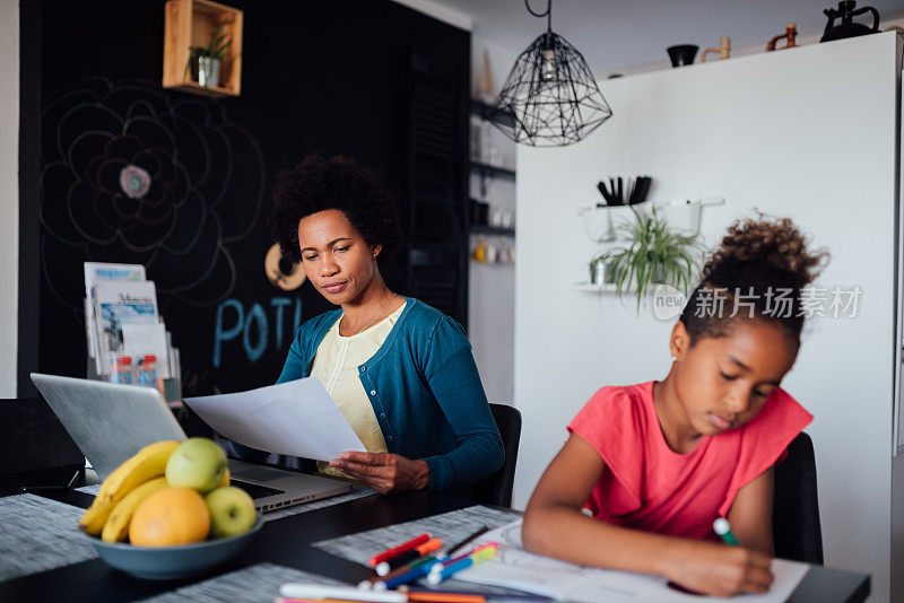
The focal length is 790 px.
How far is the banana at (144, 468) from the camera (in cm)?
101.5
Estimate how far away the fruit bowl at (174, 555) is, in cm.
92.8
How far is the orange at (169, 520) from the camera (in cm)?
92.9
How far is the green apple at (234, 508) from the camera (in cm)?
97.7
